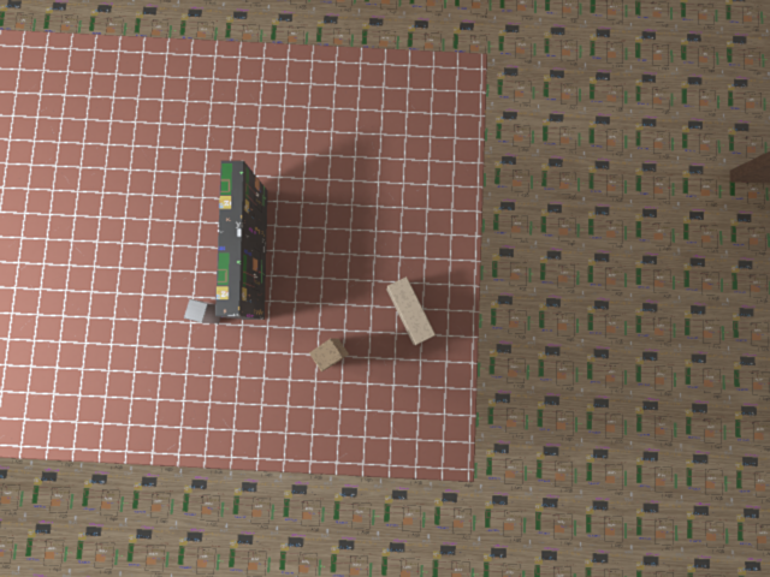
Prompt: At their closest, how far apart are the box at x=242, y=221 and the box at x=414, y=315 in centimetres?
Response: 16.9 cm

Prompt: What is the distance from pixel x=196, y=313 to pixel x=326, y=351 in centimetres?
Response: 17.7 cm

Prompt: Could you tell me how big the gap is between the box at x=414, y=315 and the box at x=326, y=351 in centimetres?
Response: 8.6 cm

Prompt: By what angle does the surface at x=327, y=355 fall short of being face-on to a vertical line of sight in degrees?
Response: 0 degrees

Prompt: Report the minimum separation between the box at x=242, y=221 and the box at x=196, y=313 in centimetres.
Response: 2.9 cm

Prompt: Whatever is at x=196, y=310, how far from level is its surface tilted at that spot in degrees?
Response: 0 degrees

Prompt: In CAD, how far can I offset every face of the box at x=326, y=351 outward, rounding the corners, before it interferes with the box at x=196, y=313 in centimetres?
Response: 14.4 cm

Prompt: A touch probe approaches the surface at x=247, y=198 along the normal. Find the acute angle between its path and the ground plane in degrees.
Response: 2 degrees

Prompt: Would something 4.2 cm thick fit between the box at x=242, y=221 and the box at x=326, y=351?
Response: Yes

